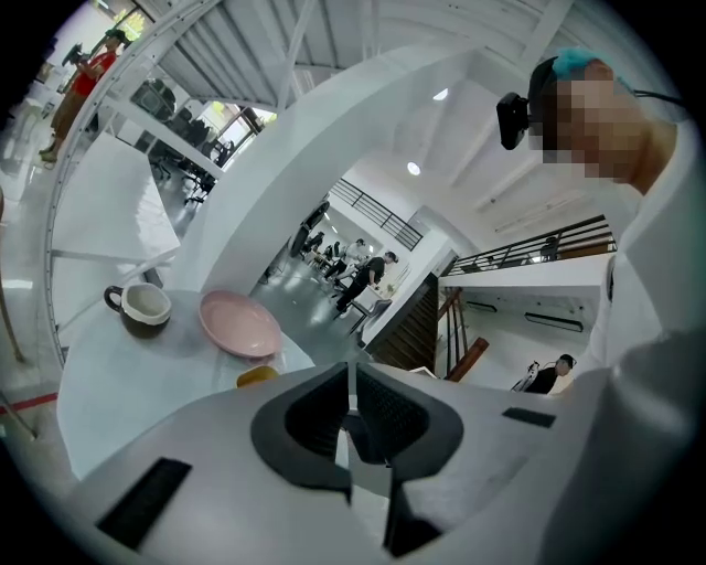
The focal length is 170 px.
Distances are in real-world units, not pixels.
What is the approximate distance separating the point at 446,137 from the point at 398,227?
3.16 meters

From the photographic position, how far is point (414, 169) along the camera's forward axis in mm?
4748

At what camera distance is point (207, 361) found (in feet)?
0.87

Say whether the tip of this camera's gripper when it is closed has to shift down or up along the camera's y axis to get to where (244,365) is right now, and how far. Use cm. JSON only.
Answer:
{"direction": "down", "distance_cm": 14.6}

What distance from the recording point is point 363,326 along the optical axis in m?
2.65

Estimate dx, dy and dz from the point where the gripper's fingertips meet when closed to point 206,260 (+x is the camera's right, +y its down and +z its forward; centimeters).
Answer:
(-42.4, -11.4, 27.9)

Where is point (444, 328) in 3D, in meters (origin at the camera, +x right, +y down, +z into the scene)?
(2.105, 1.062, 3.459)

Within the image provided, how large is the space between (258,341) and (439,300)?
188.41 inches

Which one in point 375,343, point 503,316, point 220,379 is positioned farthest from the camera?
point 503,316

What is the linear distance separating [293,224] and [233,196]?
0.23 metres

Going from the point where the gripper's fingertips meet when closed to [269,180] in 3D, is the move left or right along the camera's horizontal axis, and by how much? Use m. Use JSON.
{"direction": "left", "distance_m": 0.223}

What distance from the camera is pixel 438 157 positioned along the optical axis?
4072 millimetres

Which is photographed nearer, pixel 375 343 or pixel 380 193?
pixel 375 343

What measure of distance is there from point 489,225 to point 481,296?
3045 millimetres

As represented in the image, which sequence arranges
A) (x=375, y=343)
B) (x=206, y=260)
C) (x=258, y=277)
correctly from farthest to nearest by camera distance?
(x=375, y=343)
(x=258, y=277)
(x=206, y=260)

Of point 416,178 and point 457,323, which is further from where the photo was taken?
point 416,178

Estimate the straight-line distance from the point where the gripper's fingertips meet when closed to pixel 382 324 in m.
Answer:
2.24

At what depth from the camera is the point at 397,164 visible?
16.969 ft

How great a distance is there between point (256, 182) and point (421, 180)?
635.8 cm

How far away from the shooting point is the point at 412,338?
284.0 centimetres

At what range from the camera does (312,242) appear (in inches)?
193.40

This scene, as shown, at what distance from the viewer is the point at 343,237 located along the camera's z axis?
5.86m

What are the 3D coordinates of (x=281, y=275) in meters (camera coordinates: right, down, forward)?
(-1.116, -0.105, 2.548)

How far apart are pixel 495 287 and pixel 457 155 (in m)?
3.85

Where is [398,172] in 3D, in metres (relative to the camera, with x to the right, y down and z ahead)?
(1.675, -3.902, 5.221)

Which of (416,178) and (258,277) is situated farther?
(416,178)

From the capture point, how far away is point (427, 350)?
2.79 metres
